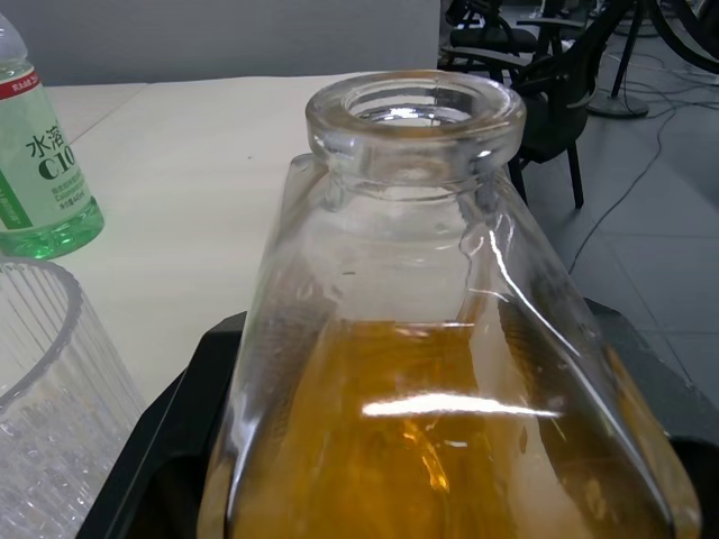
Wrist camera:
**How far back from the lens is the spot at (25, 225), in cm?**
25.8 cm

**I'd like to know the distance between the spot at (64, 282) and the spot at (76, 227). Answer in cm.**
20.2 cm

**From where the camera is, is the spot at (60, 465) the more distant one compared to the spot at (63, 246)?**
no

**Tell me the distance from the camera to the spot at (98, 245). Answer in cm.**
28.8 cm

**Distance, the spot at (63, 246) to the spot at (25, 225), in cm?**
2.4 cm

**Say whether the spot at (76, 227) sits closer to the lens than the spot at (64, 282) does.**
no

